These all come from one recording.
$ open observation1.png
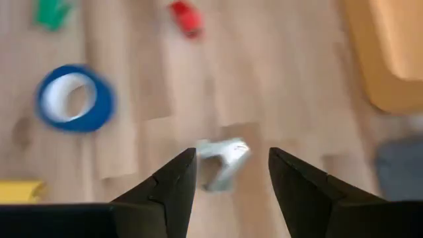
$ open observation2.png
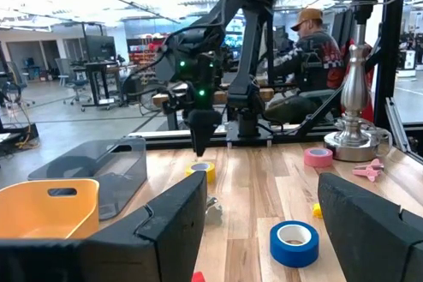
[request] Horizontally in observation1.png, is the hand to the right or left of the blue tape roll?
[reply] Right.
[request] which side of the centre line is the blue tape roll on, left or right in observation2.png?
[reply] Right.
